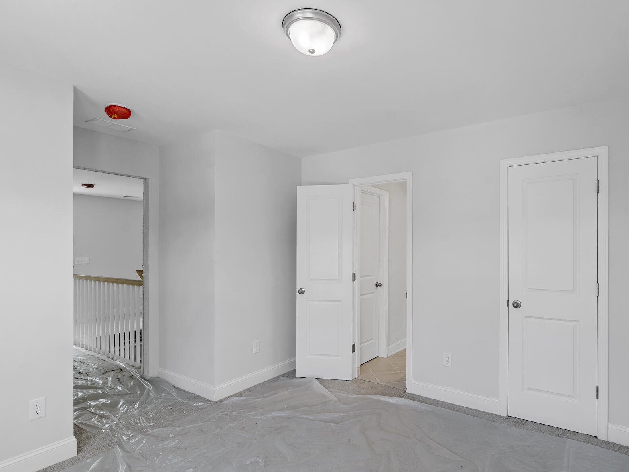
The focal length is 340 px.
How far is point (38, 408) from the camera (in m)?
2.074
